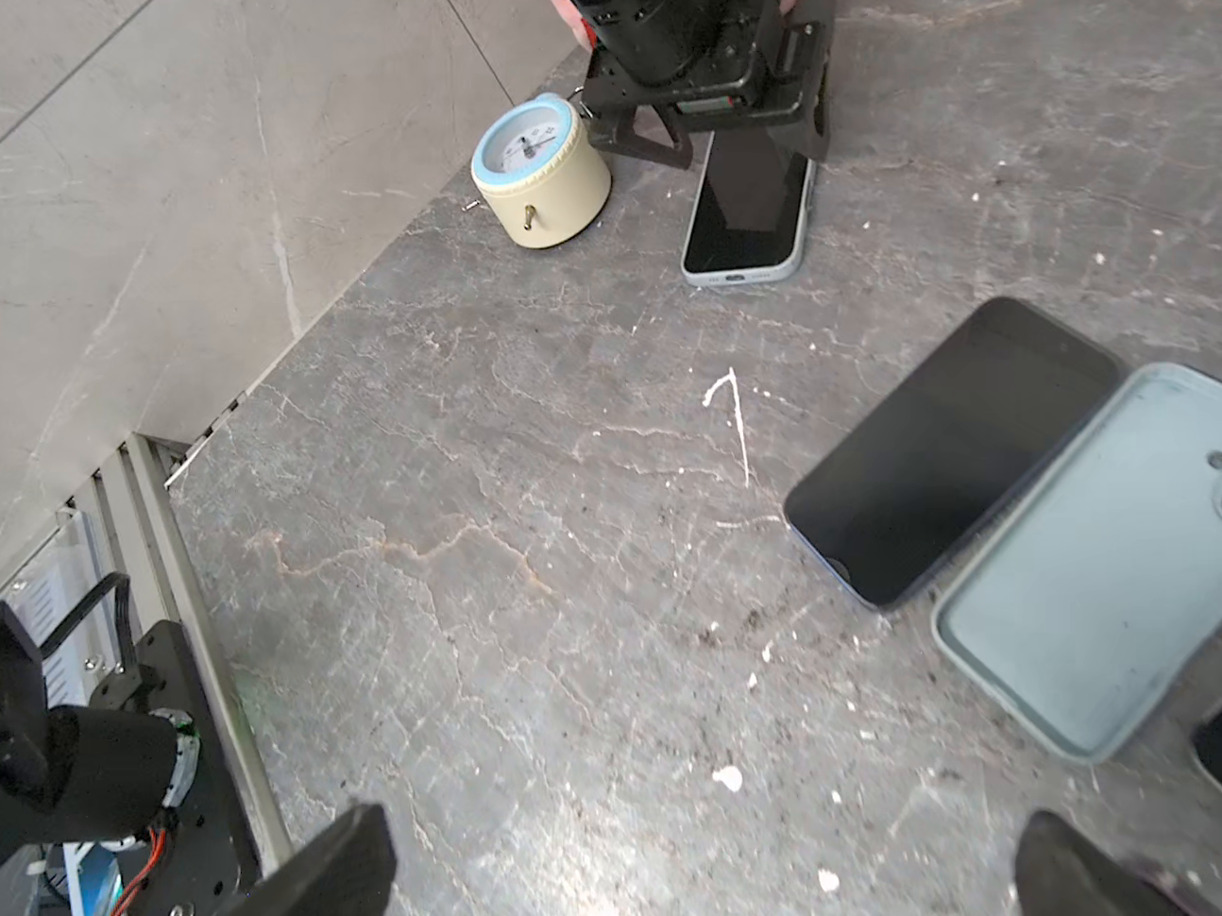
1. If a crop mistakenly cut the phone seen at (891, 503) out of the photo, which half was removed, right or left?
right
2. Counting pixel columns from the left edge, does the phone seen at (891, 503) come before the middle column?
no
